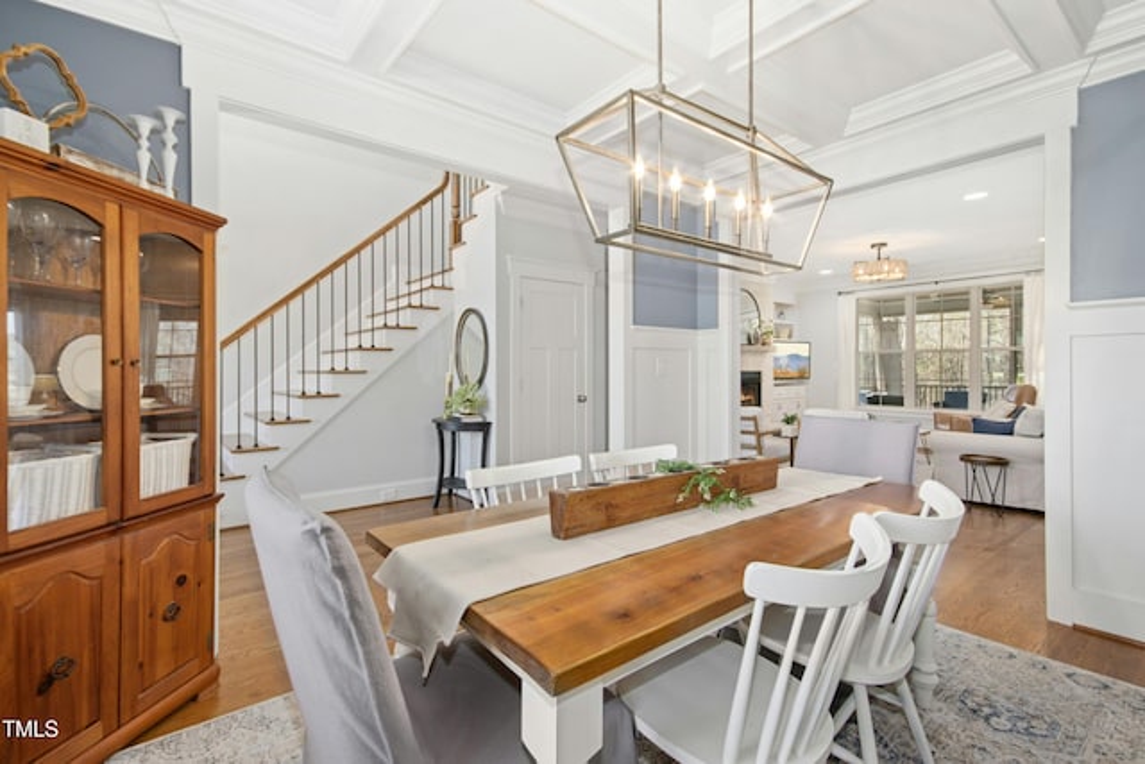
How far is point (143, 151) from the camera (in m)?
1.86
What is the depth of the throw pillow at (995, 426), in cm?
493.8
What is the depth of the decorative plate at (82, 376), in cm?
161.3
